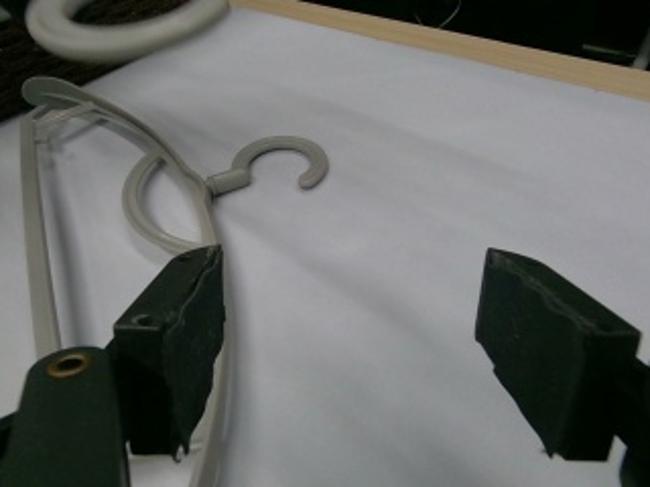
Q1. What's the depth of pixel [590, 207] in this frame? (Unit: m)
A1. The depth is 0.257 meters.

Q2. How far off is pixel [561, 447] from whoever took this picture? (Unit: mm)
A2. About 74 millimeters.

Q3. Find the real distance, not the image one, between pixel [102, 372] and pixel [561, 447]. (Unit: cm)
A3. It's about 7.4 centimeters.

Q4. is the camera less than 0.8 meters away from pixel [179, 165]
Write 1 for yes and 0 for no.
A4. 1

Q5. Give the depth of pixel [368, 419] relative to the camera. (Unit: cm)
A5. It's roughly 18.5 centimeters from the lens.

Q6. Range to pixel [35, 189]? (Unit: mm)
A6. Somewhere near 301 millimeters.

